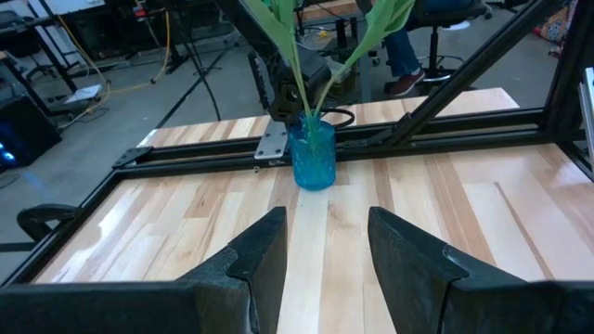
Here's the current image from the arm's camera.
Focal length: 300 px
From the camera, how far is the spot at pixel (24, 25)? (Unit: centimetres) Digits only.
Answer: 309.2
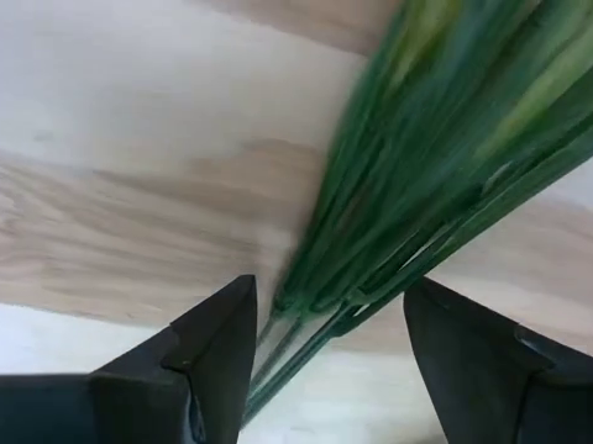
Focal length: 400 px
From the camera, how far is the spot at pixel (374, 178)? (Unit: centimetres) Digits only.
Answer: 10.5
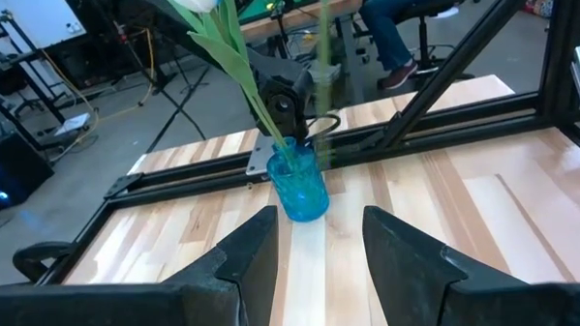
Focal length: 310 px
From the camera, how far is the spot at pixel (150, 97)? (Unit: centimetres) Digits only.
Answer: 426.5
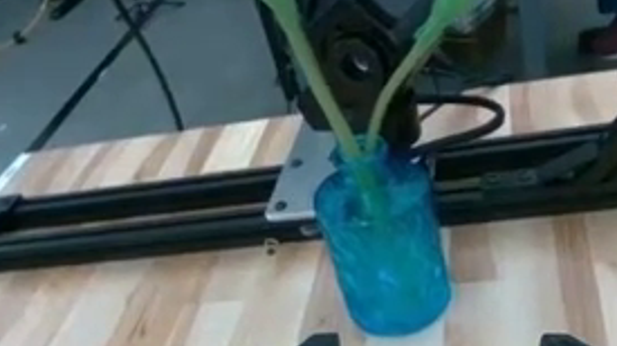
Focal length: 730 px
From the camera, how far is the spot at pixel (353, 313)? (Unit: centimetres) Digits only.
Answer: 42.0
